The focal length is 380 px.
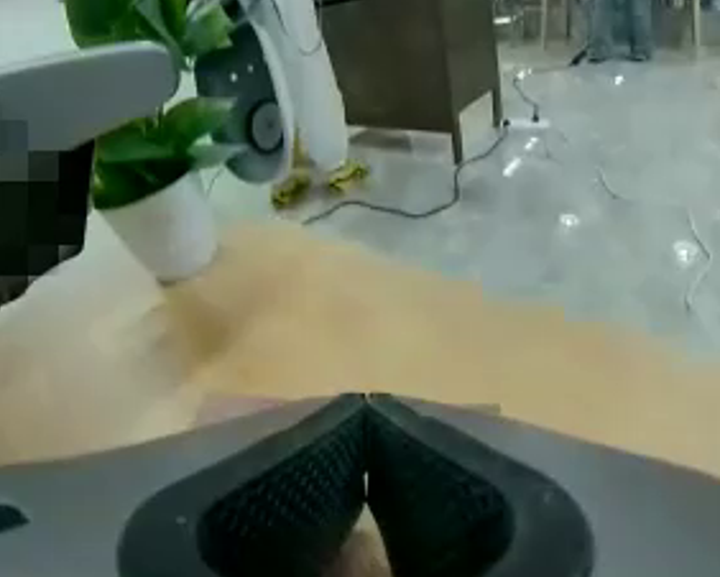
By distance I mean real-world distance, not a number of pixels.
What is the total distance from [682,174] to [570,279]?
69.6 cm

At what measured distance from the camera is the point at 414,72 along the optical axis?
1243 mm

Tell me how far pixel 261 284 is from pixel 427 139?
4.991 feet

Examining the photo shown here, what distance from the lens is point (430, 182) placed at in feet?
4.410

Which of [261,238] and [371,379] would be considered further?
[261,238]

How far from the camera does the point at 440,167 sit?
141.2cm

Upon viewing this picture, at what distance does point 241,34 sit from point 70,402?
3.140 feet

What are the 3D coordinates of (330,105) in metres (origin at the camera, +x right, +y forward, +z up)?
(-0.099, 1.165, 0.593)

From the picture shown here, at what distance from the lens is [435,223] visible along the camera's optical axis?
45.40 inches

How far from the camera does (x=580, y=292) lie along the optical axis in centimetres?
82.6

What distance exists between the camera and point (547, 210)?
3.518 feet

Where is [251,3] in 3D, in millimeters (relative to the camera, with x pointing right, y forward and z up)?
(-297, 820, 737)

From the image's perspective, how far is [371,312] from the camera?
28.6 centimetres

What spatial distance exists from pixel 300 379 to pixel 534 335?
0.495ft

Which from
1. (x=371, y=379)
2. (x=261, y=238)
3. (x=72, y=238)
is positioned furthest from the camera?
(x=261, y=238)

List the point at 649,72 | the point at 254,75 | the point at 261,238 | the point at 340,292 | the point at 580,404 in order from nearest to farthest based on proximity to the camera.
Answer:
the point at 580,404 < the point at 340,292 < the point at 261,238 < the point at 254,75 < the point at 649,72

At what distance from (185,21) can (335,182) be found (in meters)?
1.153

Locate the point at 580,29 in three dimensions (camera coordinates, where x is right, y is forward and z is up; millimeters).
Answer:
(2122, 2787, 2344)

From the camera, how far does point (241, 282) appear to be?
348 mm

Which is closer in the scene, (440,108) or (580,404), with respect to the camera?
(580,404)

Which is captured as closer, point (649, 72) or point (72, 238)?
point (72, 238)

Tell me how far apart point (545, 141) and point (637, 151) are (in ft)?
1.198

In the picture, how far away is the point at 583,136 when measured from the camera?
136.3cm
